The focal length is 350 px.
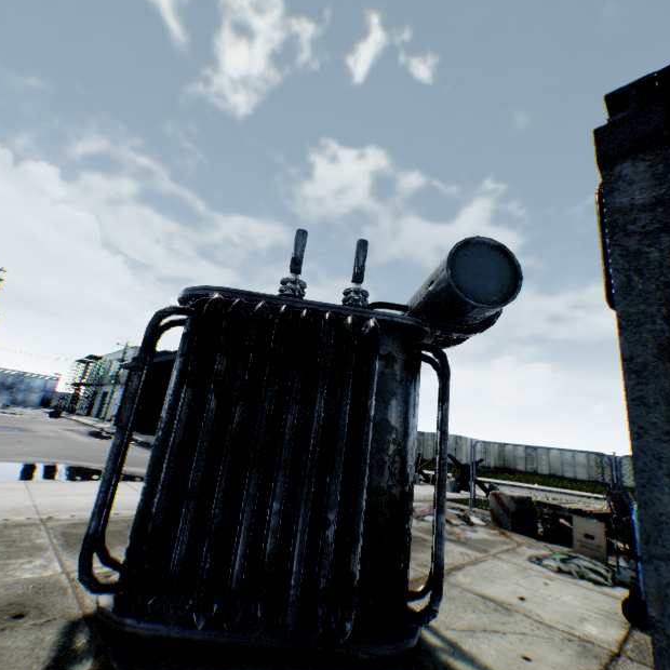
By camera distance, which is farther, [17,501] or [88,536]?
[17,501]

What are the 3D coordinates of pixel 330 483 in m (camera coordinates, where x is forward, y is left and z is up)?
(2.62, 0.04, -1.13)

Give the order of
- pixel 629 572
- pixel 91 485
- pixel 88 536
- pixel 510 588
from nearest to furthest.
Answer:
pixel 88 536, pixel 510 588, pixel 629 572, pixel 91 485

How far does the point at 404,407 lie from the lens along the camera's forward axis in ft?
11.3

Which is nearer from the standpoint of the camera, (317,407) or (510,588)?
(317,407)

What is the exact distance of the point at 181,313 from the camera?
137 inches

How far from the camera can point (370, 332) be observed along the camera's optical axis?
3.02 m

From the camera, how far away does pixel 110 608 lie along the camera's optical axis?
2.71 m

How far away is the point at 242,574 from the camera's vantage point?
2412 millimetres

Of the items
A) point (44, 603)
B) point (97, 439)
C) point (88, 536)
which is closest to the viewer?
point (88, 536)

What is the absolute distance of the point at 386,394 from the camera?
3.39 metres

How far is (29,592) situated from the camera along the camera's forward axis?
3135mm

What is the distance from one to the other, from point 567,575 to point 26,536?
798 centimetres

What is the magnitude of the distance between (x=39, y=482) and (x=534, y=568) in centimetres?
974

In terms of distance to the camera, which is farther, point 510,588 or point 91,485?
point 91,485

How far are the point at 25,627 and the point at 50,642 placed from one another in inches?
12.9

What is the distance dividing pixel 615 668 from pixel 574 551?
420cm

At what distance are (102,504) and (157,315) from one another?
166 centimetres

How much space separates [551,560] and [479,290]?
6.11 metres

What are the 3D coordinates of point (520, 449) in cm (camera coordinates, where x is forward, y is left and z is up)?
(4180, -2241, -1384)

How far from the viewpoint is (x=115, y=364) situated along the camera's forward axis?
2058 inches

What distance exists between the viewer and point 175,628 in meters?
2.61

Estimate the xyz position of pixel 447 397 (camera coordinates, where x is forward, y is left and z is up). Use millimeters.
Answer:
(3346, -1092, -605)
